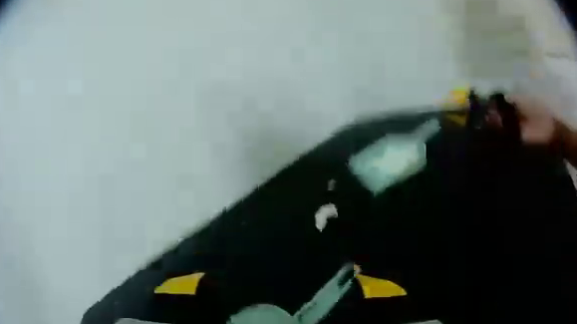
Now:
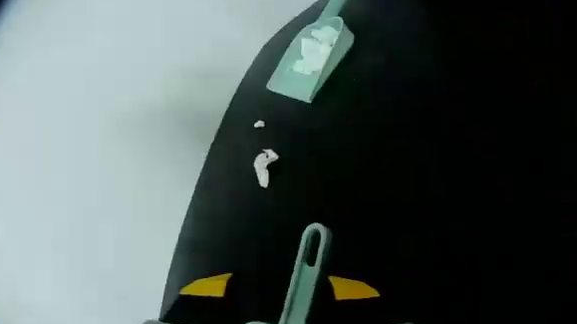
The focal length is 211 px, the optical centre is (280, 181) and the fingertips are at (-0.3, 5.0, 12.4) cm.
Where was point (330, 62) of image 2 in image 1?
[402, 174]
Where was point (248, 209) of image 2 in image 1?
[296, 239]
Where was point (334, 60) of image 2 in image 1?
[405, 174]
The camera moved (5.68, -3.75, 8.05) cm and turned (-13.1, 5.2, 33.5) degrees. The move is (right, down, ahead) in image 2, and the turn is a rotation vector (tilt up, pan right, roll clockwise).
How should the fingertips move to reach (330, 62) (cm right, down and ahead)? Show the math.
In image 1: (402, 174)
Lens distortion: too large to triangulate
Depth by eye ≈ 21.5 cm
Right of the camera ≈ 5.9 cm
Down from the camera ≈ -14.0 cm
From the fingertips = (right, down, depth) − fingertips = (5.9, -14.0, 21.5) − (-0.3, 5.0, 12.4) = (6.2, -19.0, 9.1) cm
Would closing now pinch that exact spot? no
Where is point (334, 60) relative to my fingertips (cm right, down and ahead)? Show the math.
In image 1: (405, 174)
Lens distortion: too large to triangulate
Depth by eye ≈ 21.5 cm
Right of the camera ≈ 6.4 cm
Down from the camera ≈ -14.4 cm
From the fingertips = (right, down, depth) − fingertips = (6.4, -14.4, 21.5) − (-0.3, 5.0, 12.4) = (6.7, -19.4, 9.1) cm
Would closing now pinch that exact spot? no
